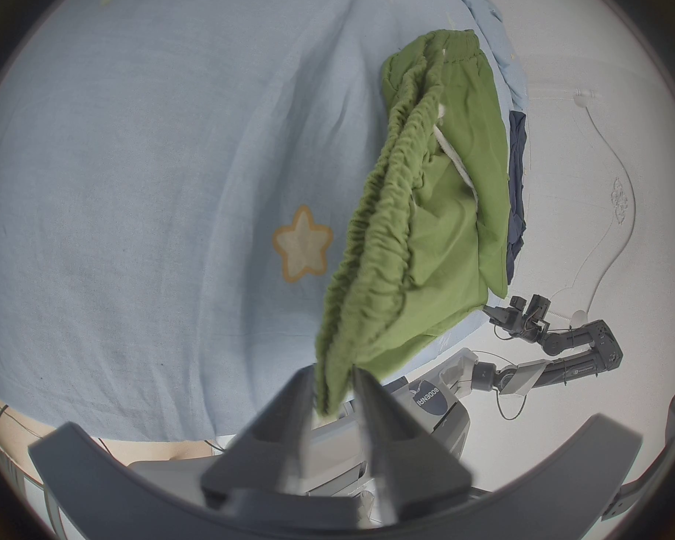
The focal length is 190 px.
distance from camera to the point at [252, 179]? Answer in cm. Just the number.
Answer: 7.4
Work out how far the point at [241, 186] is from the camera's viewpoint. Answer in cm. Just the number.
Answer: 7.2
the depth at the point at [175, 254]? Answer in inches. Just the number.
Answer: 2.5
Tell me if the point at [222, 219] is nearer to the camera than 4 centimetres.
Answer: No.
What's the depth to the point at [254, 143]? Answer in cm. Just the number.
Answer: 7.0
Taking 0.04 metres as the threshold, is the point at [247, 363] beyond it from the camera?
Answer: Yes.
